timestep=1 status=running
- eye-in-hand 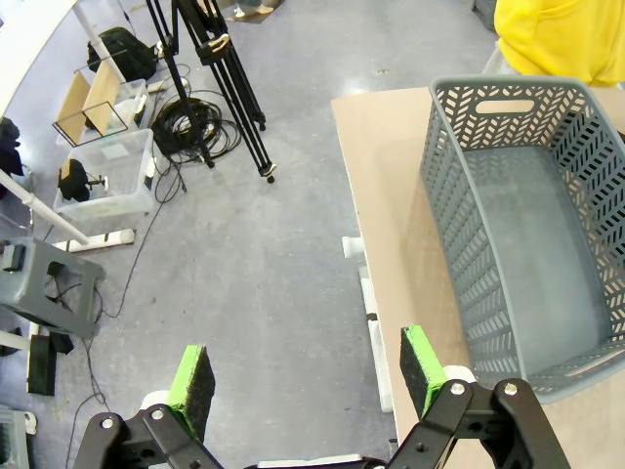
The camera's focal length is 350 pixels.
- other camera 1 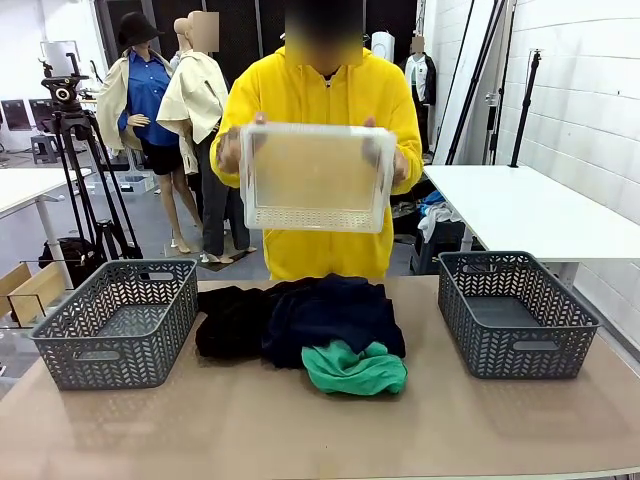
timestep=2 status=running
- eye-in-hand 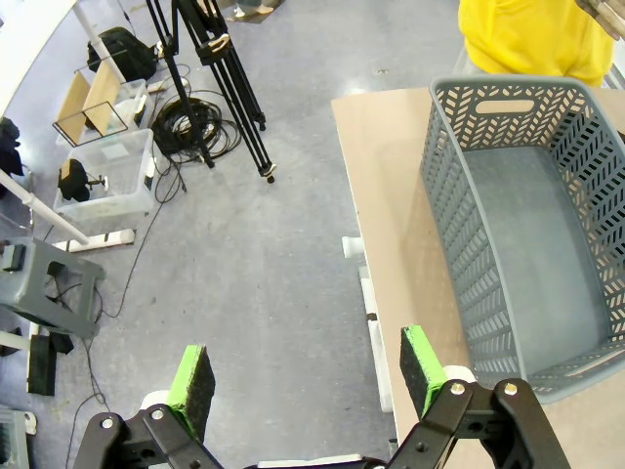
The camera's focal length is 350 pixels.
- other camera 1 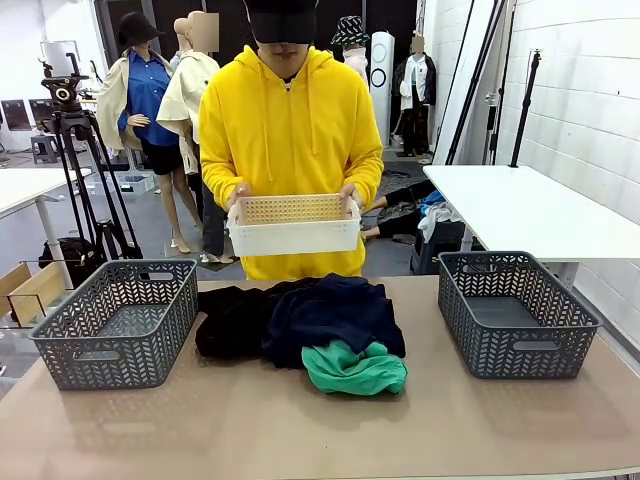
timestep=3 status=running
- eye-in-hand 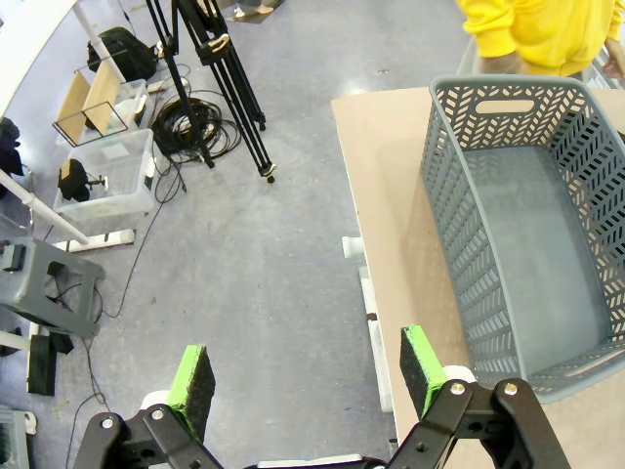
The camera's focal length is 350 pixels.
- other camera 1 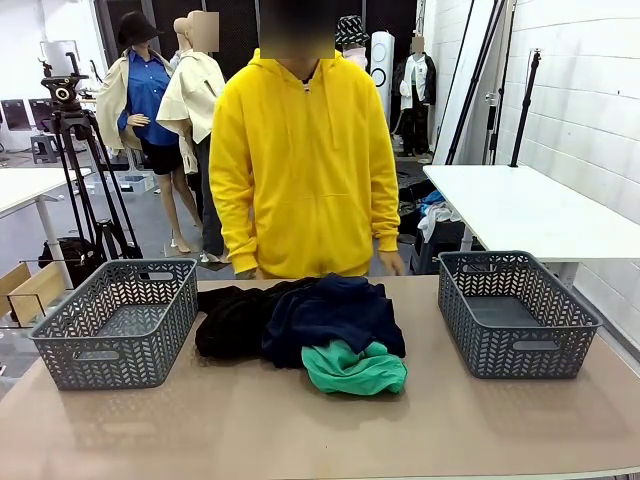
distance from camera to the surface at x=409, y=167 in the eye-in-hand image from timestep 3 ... 0.418 m
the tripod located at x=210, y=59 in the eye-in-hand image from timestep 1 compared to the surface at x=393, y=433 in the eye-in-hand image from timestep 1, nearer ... the tripod located at x=210, y=59 in the eye-in-hand image from timestep 1
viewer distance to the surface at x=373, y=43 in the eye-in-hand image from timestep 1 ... 1.784 m
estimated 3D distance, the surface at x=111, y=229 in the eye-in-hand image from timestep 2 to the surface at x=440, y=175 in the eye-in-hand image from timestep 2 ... 1.562 m
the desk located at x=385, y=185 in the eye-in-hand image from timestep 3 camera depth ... 0.411 m
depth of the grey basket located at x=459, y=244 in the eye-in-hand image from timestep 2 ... 0.313 m
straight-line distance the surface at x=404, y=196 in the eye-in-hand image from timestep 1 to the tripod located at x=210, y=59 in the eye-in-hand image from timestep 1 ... 0.782 m
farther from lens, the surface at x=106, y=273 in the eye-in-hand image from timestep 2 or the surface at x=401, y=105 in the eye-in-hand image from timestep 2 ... the surface at x=106, y=273 in the eye-in-hand image from timestep 2
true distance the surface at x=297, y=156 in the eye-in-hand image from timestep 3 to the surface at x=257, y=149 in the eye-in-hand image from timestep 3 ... 0.259 m
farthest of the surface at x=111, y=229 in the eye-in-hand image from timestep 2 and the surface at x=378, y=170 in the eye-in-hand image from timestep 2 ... the surface at x=111, y=229 in the eye-in-hand image from timestep 2
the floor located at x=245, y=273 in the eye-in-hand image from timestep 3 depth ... 1.327 m
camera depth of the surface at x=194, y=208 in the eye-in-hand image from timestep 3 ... 1.468 m
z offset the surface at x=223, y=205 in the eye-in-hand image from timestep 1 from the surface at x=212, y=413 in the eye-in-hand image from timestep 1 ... 0.331 m
